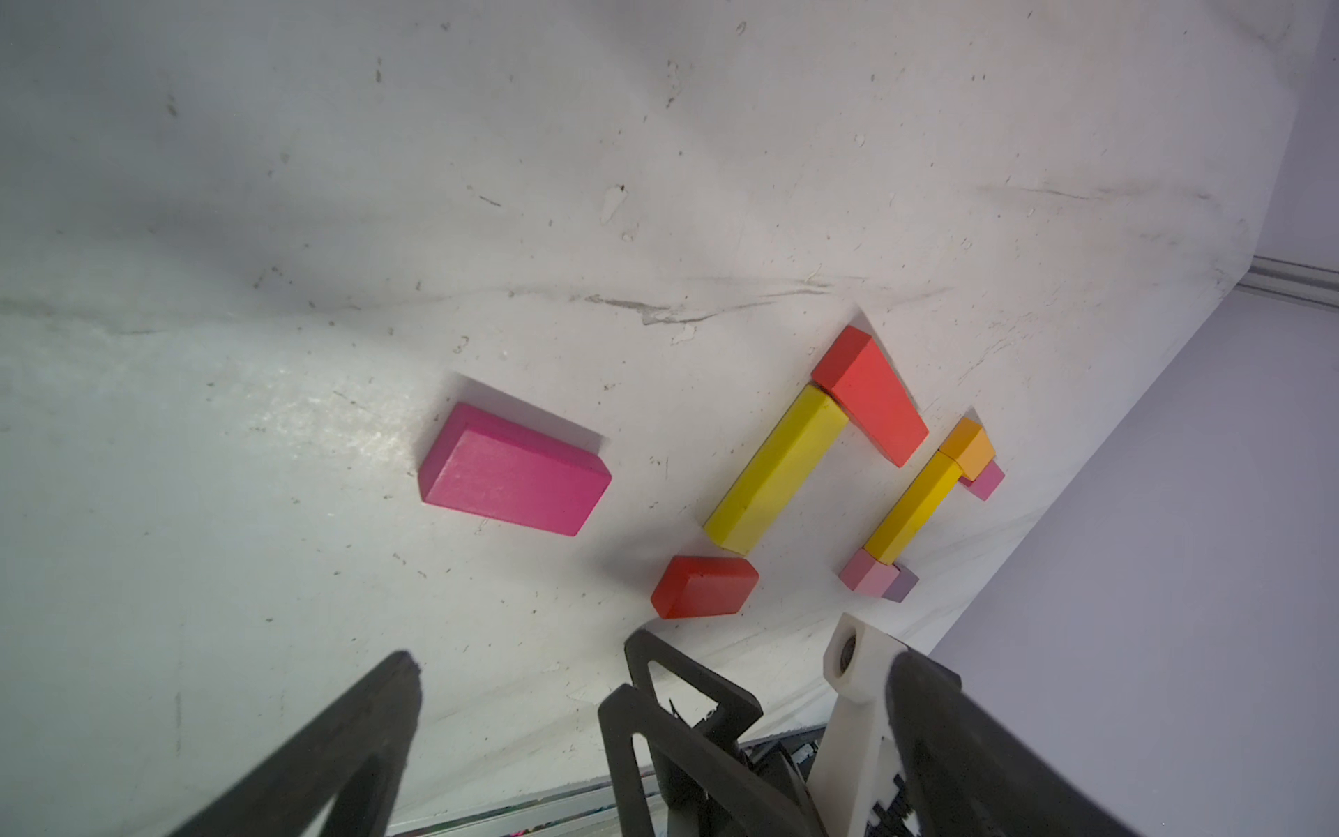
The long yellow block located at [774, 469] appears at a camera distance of 9.1 inches.
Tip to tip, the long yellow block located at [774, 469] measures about 3.5 inches.
